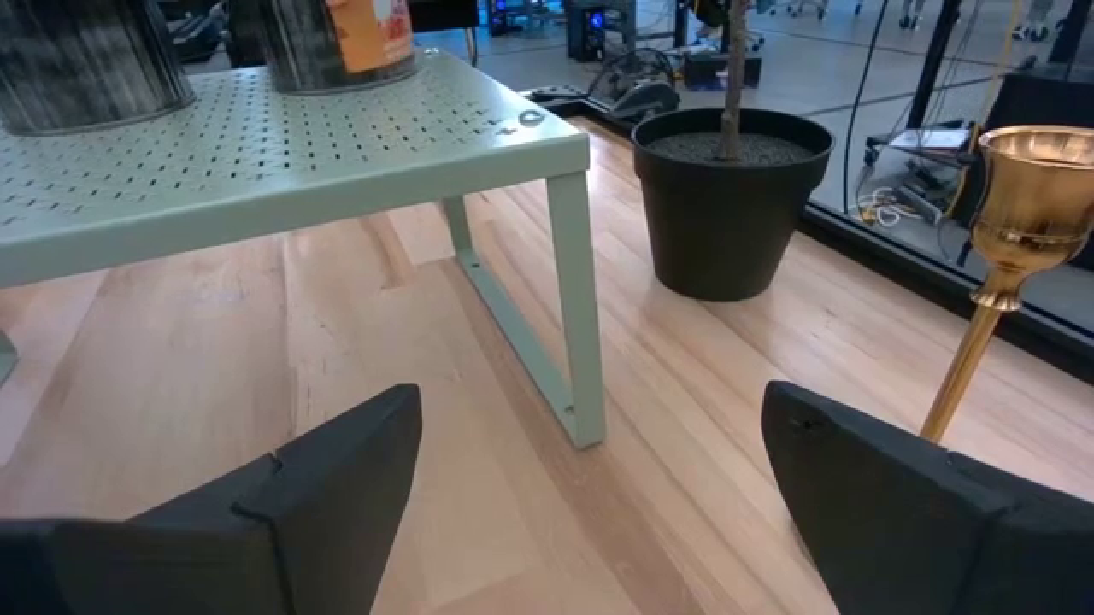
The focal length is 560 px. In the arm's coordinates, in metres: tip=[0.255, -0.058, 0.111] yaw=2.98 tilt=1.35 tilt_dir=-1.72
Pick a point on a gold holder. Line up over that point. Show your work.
Gold holder: pixel (1035, 219)
Where the gripper would land: below the image
Gap right in the image: about 0.110 m
Gap up in the image: about 0.042 m
Image right, in the arm's axes = (cos(yaw), sin(yaw)) = (cos(2.98), sin(2.98)) = (-0.987, 0.161)
Image up, in the arm's axes = (-sin(yaw), cos(yaw)) = (-0.161, -0.987)
Move = gap right * image right + gap up * image up = 0.110 * (-0.987, 0.161) + 0.042 * (-0.161, -0.987) = (-0.115, -0.024) m
New position = tip + move = (0.255, -0.058) + (-0.115, -0.024) = (0.140, -0.082) m
Length of the move = sqrt((-0.115)^2 + (-0.024)^2) = 0.117 m
Lined up to begin with (within 0.02 m)? 0.117 >= 0.02, so no
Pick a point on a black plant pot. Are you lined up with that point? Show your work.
Black plant pot: pixel (723, 210)
Where the gripper would land: below the image
Gap right in the image: about 0.089 m
Gap up in the image: about 0.213 m
Image right, in the arm's axes = (cos(yaw), sin(yaw)) = (cos(2.98), sin(2.98)) = (-0.987, 0.161)
Image up, in the arm's axes = (-sin(yaw), cos(yaw)) = (-0.161, -0.987)
Move = gap right * image right + gap up * image up = 0.089 * (-0.987, 0.161) + 0.213 * (-0.161, -0.987) = (-0.122, -0.196) m
New position = tip + move = (0.255, -0.058) + (-0.122, -0.196) = (0.133, -0.254) m
Length of the move = sqrt((-0.122)^2 + (-0.196)^2) = 0.231 m
Lined up (within 0.02 m)? 0.231 >= 0.02, so no
